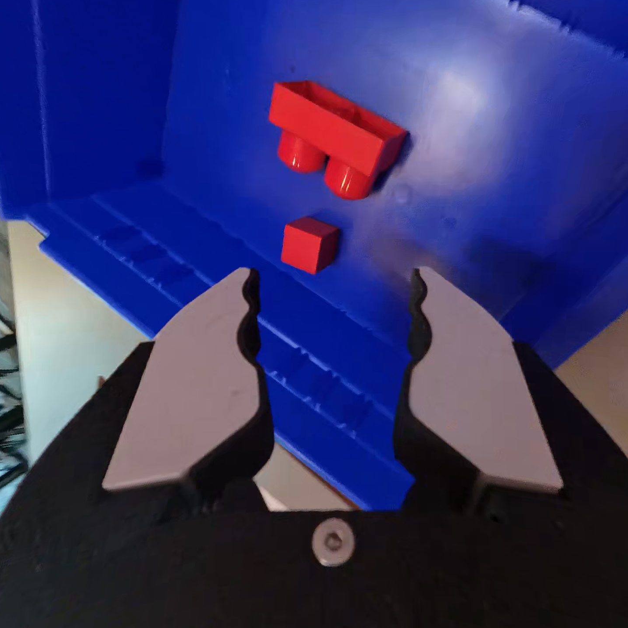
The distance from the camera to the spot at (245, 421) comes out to 7.2 cm.
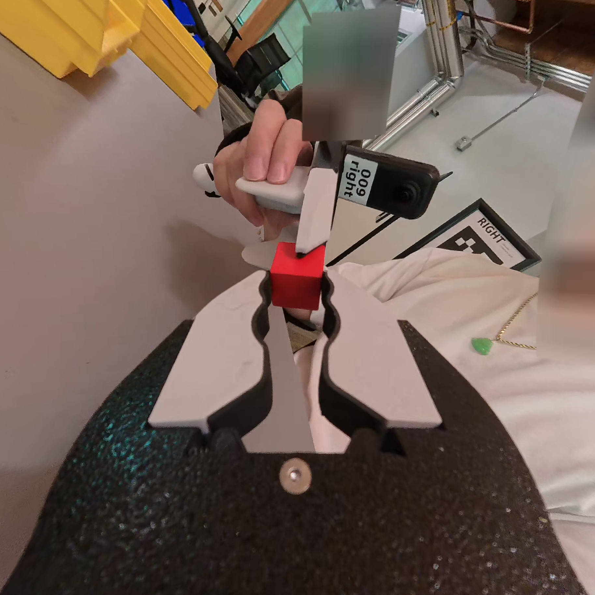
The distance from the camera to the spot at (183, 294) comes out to 25.1 cm.
